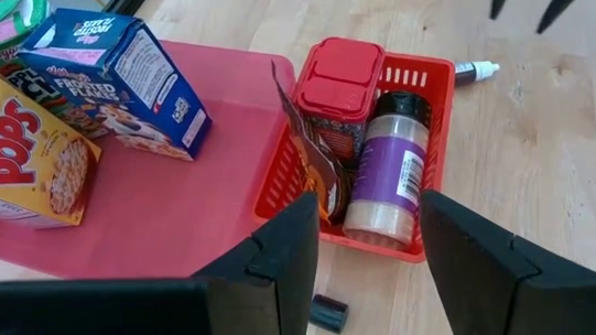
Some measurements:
what's the side-to-side gap from the fingers to the blue carton at (91, 50)
(Unit: centimetres) Left: 15.9 cm
Is it a move to the right to line the TCP up with the red tray at (168, 218)? Reply YES or NO. NO
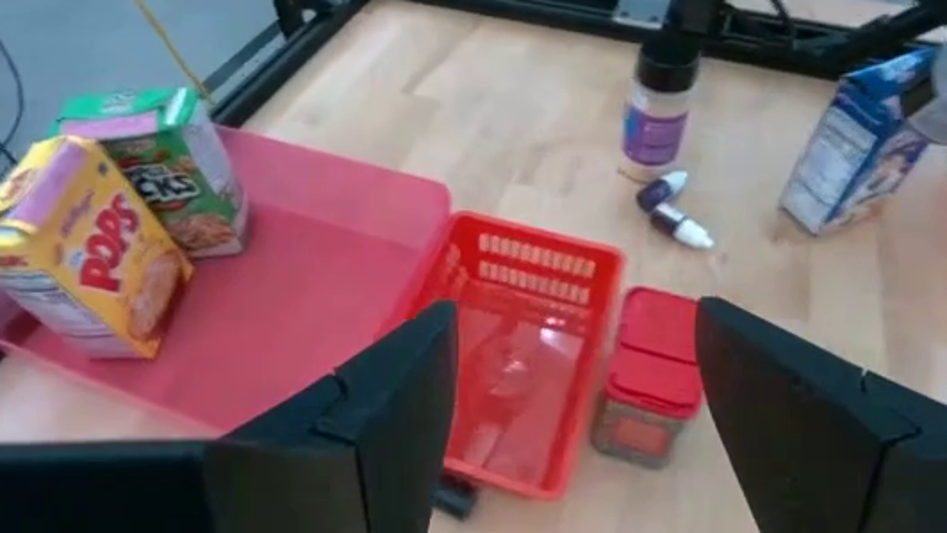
what's the side-to-side gap from the fingers to the low red basket at (528, 280)
(Unit: centimetres) Left: 0.5 cm
Is it a move to the right to line the TCP up with the blue cereal carton at (865, 148)? Reply YES or NO. YES
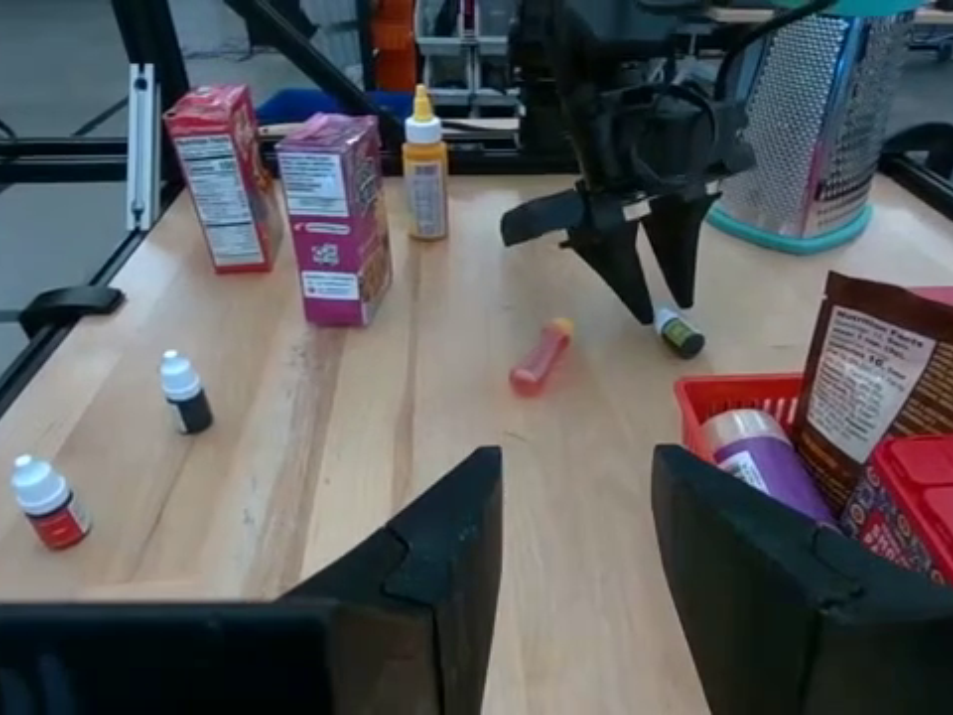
what's the side-to-side gap from the fingers to the orange bin at (711, 394)
(Unit: centimetres) Right: 8.5 cm
Is it a move to the right to line the TCP up with the white cap at (40, 485)? Reply YES or NO. NO
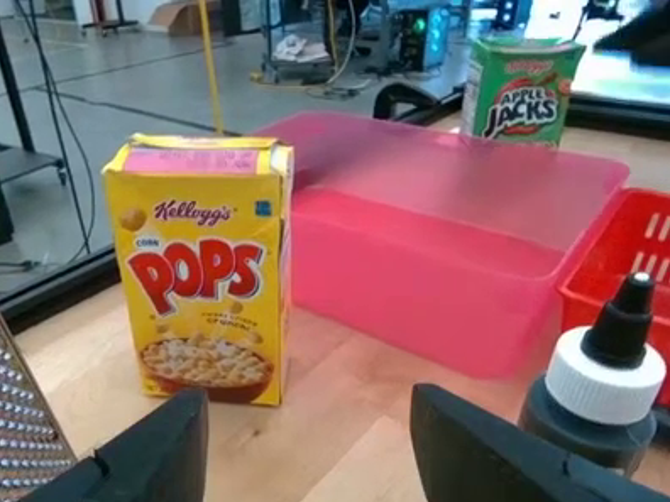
what's the side-to-side gap from the fingers to the dropper bottle at (586, 411)
(Unit: centimetres) Right: 8.4 cm
Is it a move to the right to line the TCP up with the green carton at (523, 68)? Reply YES or NO. YES
